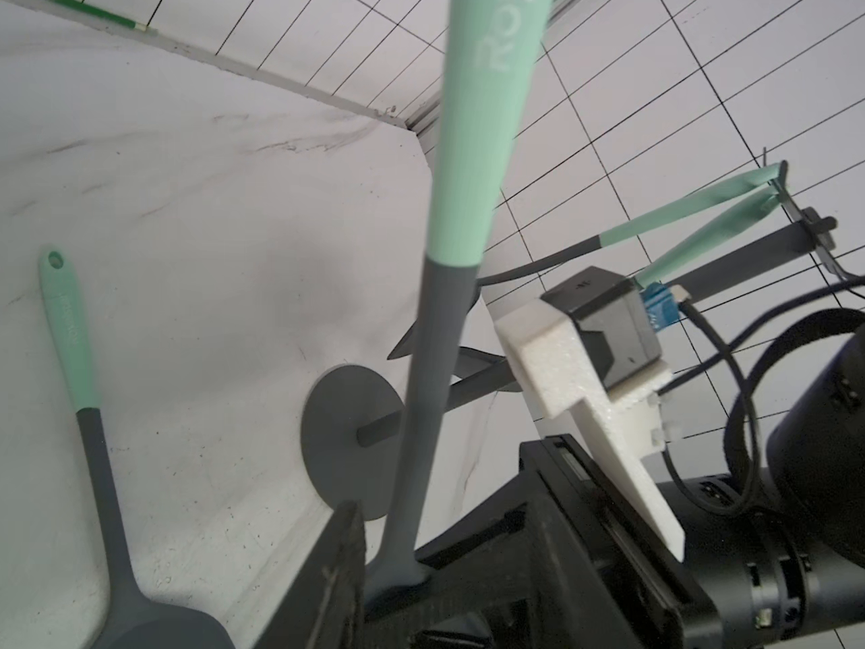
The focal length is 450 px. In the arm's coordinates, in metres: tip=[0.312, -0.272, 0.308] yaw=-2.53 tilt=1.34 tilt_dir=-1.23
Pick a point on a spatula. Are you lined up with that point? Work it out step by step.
Spatula: at (155, 631)
Going straight down, the gripper lands at: (21, 631)
Error right in the image ≈ 0.063 m
Error up in the image ≈ 0.003 m
Image right, in the arm's axes = (cos(yaw), sin(yaw)) = (cos(-2.53), sin(-2.53)) = (-0.819, -0.574)
Image up, in the arm's axes = (-sin(yaw), cos(yaw)) = (0.574, -0.819)
Move = error right · image right + error up · image up = 0.063 · (-0.819, -0.574) + 0.003 · (0.574, -0.819) = (-0.050, -0.039) m
Goal = tip + move = (0.312, -0.272) + (-0.050, -0.039) = (0.262, -0.311) m
Length of the move = √((-0.050)² + (-0.039)²) = 0.063 m
Lined up (within 0.02 m)? 0.063 ≥ 0.02, so no
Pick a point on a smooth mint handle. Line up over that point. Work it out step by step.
Smooth mint handle: at (61, 288)
Going straight down, the gripper lands at: (21, 631)
Error right in the image ≈ -0.069 m (measured in the arm's xy plane; from this camera angle, the point appears right of the landing spot)
Error up in the image ≈ 0.168 m
Image right, in the arm's axes = (cos(yaw), sin(yaw)) = (cos(-2.53), sin(-2.53)) = (-0.819, -0.574)
Image up, in the arm's axes = (-sin(yaw), cos(yaw)) = (0.574, -0.819)
Move = error right · image right + error up · image up = -0.069 · (-0.819, -0.574) + 0.168 · (0.574, -0.819) = (0.153, -0.098) m
Goal = tip + move = (0.312, -0.272) + (0.153, -0.098) = (0.465, -0.370) m
Length of the move = √(0.153² + (-0.098)²) = 0.182 m
Lined up before moving (within 0.02 m)? 0.182 ≥ 0.02, so no
